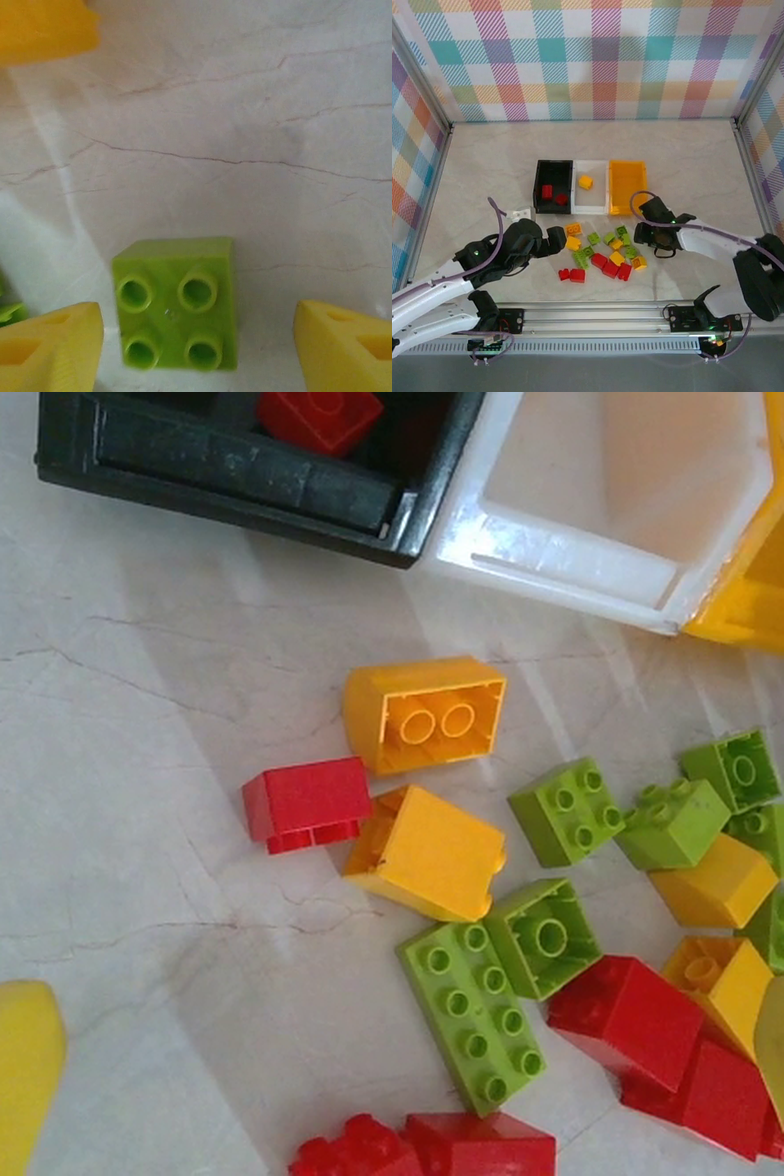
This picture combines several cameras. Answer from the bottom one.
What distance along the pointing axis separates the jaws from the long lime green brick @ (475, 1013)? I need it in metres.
0.106
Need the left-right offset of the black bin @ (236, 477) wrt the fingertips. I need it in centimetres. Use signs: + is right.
-5.1
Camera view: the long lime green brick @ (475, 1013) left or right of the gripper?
right
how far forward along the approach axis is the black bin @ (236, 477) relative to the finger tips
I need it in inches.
6.2
